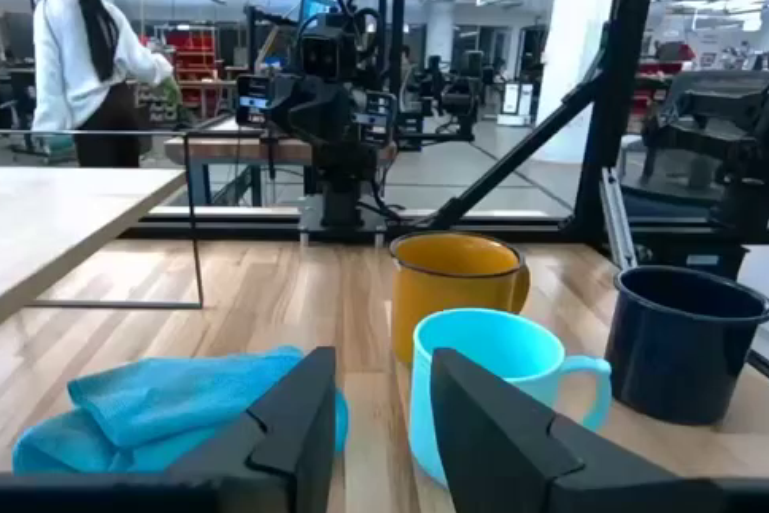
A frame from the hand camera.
For a straight-on approach to the blue-teal cloth @ 153,405, shift the end effector 0.13 metres left and 0.13 metres down.
Relative to my fingers, the black mug @ 688,316 is on my right.
The gripper's remaining advance to be level with the small teal mug @ 506,342 is 0.21 metres.
With the gripper as reference, the small teal mug @ 506,342 sits to the right.
